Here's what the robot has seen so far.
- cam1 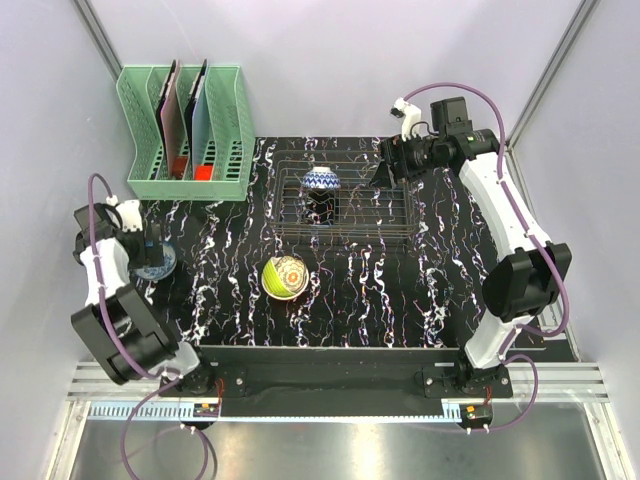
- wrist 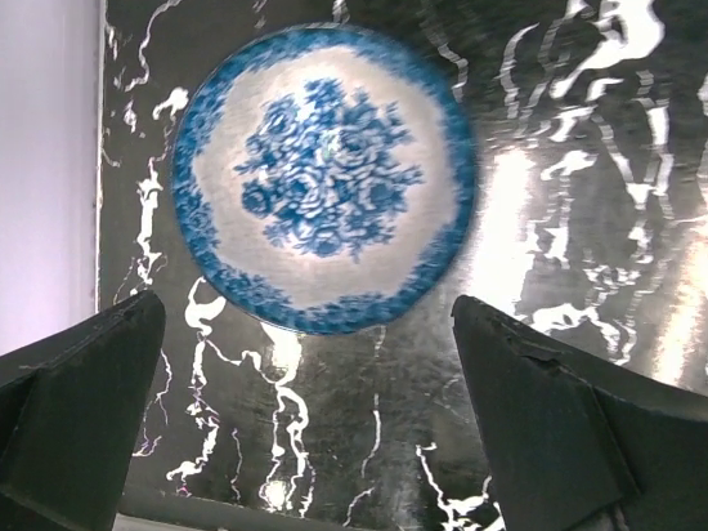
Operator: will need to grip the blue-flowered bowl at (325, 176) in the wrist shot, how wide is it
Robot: 11 centimeters
